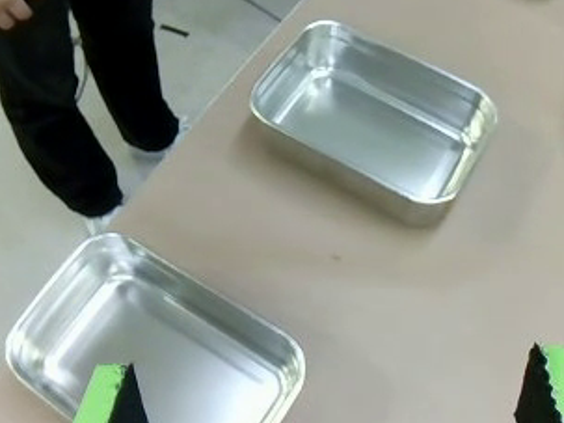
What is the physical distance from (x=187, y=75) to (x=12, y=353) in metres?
1.410

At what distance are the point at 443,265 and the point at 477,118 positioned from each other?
132 mm

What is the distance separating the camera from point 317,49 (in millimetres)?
583

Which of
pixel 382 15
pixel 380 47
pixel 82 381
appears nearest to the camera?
pixel 82 381

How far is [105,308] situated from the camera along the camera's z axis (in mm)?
496

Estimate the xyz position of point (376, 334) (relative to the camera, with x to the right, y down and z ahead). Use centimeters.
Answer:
(7.1, 9.2, 49.8)

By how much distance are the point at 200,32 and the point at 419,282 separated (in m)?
1.459

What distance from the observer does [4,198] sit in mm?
1599

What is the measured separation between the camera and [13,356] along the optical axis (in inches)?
16.78

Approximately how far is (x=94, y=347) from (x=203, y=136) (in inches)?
8.06

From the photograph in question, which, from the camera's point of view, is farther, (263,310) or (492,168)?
(492,168)

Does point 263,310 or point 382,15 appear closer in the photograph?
point 263,310

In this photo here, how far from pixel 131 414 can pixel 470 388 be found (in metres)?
0.394

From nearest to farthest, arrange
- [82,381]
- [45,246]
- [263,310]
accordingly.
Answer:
1. [82,381]
2. [263,310]
3. [45,246]

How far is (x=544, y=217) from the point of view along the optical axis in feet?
1.795

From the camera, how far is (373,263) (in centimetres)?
52.5

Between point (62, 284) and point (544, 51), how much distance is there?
0.508 m

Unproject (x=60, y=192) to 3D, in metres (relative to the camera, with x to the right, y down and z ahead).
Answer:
(-0.475, -0.039, 1.397)

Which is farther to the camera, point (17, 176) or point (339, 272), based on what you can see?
point (17, 176)

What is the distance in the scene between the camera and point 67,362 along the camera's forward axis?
477mm

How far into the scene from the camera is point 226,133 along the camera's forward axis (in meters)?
0.582

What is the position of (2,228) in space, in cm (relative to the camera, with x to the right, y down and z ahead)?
(-68.3, 4.4, 155.9)

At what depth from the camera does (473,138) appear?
0.560m
